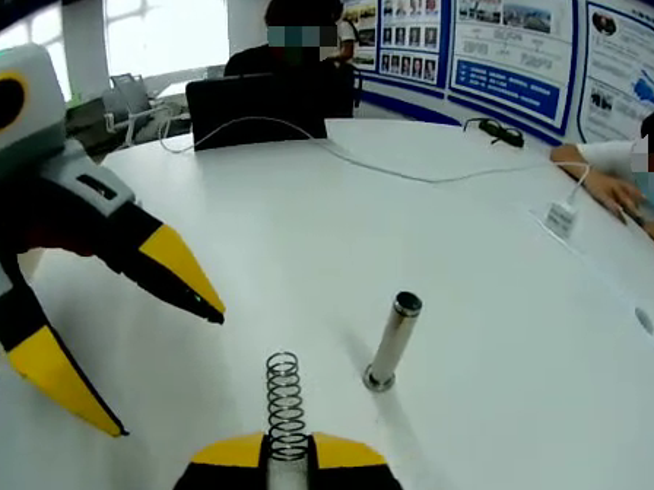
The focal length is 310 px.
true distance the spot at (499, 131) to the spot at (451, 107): 198 cm
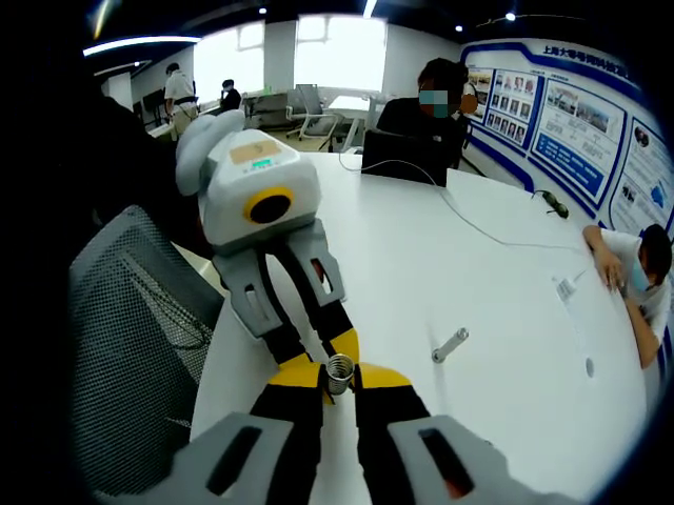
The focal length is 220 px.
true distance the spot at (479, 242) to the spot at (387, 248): 20 cm
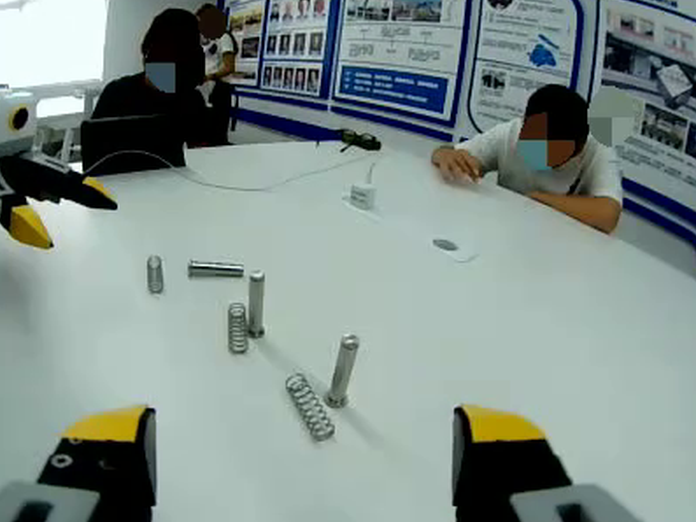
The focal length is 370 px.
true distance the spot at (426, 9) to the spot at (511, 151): 172 cm
